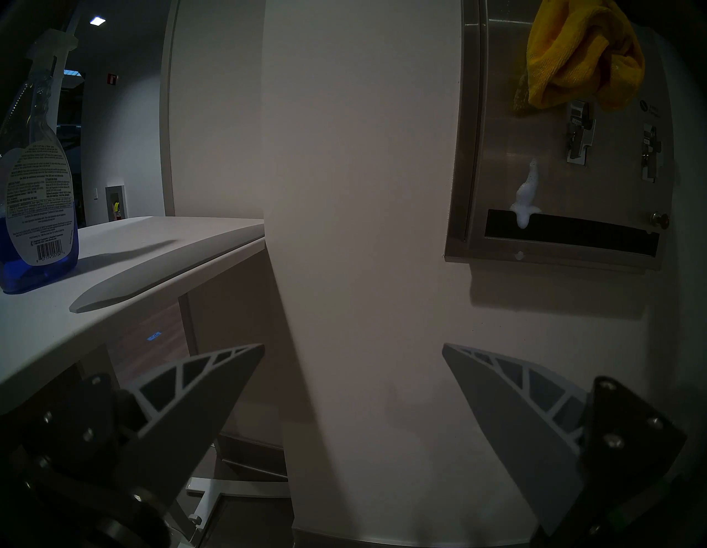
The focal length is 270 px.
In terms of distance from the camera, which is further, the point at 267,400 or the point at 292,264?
the point at 267,400

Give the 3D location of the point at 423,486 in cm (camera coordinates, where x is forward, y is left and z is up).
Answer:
(53.7, -15.8, -47.0)

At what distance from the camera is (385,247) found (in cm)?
40.0

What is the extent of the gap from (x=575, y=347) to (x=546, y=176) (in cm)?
29.8

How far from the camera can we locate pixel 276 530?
0.766m

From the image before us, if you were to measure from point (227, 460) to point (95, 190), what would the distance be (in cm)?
344.1

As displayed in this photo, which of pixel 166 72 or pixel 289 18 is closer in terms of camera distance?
pixel 289 18

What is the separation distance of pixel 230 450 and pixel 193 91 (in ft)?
4.199

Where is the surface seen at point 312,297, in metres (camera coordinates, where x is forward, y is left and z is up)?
(0.446, 0.066, -0.038)

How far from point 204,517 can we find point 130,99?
11.429 ft

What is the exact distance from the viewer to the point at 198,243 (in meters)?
0.298

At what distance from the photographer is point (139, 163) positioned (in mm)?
2379

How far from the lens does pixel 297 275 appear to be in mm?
439

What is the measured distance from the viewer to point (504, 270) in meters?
0.385

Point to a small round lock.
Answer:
(659, 219)

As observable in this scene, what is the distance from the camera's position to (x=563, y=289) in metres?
0.377

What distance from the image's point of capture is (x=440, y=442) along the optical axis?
49.1 cm

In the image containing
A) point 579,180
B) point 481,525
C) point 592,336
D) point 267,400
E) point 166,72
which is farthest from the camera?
point 267,400
